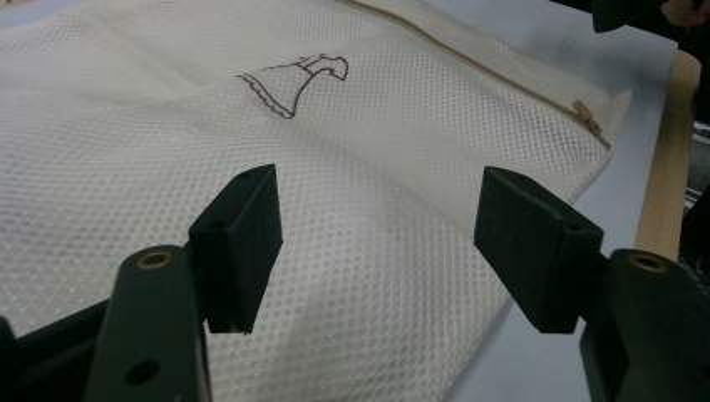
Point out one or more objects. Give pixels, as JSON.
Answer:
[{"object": "mesh", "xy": [166, 126]}]

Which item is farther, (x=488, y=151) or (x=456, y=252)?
(x=488, y=151)

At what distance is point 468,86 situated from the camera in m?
0.27

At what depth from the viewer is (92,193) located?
0.512 ft

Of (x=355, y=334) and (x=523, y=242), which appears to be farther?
(x=355, y=334)

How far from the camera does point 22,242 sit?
5.35 inches

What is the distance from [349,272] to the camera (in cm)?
15.2

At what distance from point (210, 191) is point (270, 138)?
0.146 feet

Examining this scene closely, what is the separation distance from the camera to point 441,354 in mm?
141

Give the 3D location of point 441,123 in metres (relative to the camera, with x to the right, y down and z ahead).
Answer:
(0.059, -0.053, 0.248)

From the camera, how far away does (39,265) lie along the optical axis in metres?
0.13

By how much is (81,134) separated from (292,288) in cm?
12.9

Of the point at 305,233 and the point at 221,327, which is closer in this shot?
the point at 221,327

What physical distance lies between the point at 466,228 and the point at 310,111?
12.4 centimetres

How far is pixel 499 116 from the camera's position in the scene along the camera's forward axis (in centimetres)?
25.2

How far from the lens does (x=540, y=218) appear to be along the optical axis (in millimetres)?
84

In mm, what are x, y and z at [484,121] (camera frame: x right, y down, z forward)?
(89, -55, 250)

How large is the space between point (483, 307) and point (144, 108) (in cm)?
20.2
